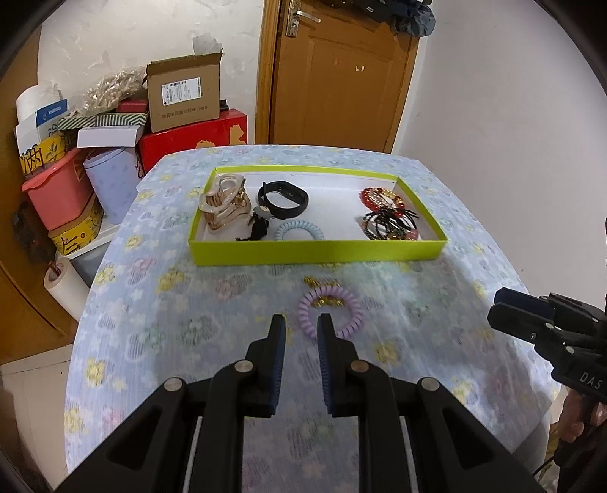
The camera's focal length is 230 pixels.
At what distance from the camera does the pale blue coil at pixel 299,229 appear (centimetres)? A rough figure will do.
26cm.
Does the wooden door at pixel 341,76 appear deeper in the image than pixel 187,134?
Yes.
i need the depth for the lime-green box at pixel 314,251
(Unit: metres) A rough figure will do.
0.22m.
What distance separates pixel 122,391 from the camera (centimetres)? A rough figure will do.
12cm.
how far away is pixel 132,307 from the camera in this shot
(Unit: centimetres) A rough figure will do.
17cm.
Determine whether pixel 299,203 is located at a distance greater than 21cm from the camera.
Yes.
